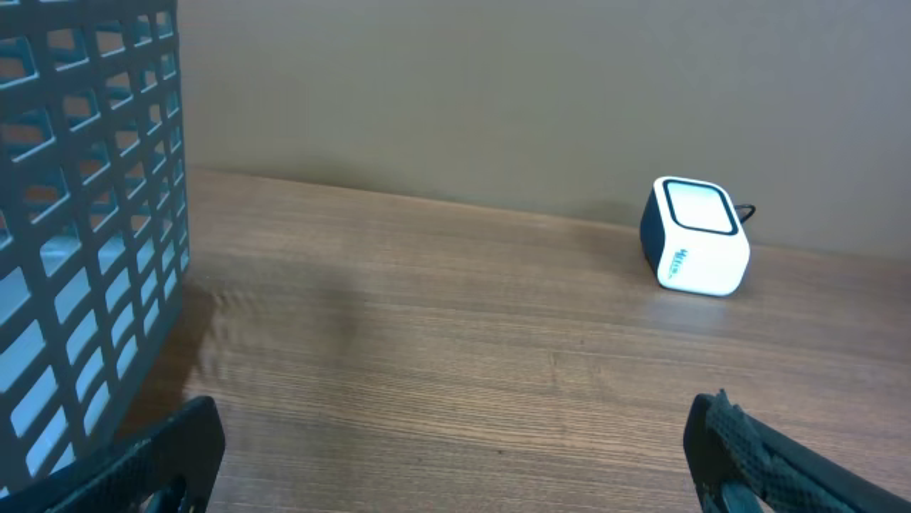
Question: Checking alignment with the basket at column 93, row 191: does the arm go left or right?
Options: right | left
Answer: left

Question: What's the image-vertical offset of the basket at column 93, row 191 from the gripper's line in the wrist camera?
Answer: 0.4 inches up.

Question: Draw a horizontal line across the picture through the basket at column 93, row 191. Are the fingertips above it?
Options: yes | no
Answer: no

